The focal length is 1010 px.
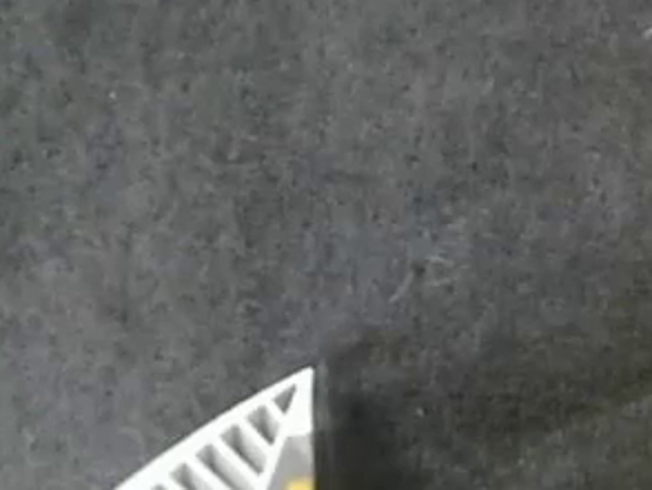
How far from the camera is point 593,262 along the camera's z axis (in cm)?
12.3

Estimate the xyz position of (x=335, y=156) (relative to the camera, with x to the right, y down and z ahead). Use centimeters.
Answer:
(0.1, -1.1, 12.6)

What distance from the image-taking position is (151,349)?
128 millimetres

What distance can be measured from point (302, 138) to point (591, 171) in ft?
0.12

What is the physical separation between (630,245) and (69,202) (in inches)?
2.78

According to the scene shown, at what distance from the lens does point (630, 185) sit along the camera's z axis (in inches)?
4.82

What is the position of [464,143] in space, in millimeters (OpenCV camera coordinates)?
(17, -13, 124)

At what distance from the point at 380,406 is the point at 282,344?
0.01 m

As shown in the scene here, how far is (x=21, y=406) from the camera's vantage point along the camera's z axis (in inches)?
5.13

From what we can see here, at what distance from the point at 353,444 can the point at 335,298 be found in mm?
18

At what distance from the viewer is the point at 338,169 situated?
12.6 centimetres

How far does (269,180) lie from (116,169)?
0.02m

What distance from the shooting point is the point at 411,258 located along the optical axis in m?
0.12

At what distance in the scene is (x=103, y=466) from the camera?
0.13 meters

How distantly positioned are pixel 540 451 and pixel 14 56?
0.08 meters

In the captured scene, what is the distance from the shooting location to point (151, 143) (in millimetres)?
129

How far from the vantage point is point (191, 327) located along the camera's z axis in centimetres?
12.8

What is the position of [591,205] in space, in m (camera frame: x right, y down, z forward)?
(0.033, -0.005, 0.123)
